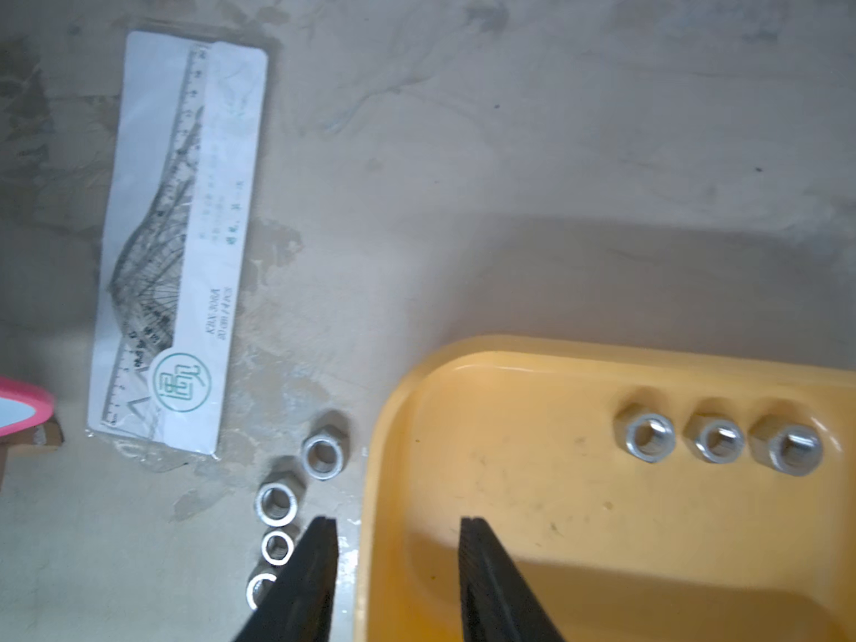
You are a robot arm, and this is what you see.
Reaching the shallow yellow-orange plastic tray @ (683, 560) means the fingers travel 5.9 in right, 4.0 in down and 2.6 in forward.
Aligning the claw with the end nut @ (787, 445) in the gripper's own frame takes 7.6 in right and 1.7 in down.
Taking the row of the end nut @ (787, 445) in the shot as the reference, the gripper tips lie below it.
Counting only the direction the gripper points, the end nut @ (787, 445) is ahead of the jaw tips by 3.2 in.
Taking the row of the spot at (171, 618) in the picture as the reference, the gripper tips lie above it.
